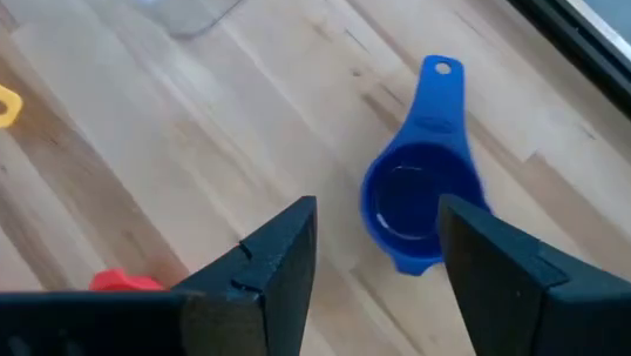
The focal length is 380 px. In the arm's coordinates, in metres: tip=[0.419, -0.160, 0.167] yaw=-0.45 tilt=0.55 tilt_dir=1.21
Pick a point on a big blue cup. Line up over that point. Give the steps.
Big blue cup: at (421, 169)
Going straight down, the gripper lands at: (376, 216)
Offset right in the picture ≈ 0.034 m
Offset up in the picture ≈ 0.034 m
Picture right, in the arm's axes = (cos(yaw), sin(yaw)) = (cos(-0.45), sin(-0.45)) = (0.900, -0.435)
Picture up, in the arm's axes = (-sin(yaw), cos(yaw)) = (0.435, 0.900)
Move = offset right × picture right + offset up × picture up = 0.034 × (0.900, -0.435) + 0.034 × (0.435, 0.900) = (0.045, 0.016) m
Goal = tip + move = (0.419, -0.160) + (0.045, 0.016) = (0.464, -0.144) m
Length of the move = √(0.045² + 0.016²) = 0.048 m
Lined up already (within 0.02 m)? 0.048 ≥ 0.02, so no
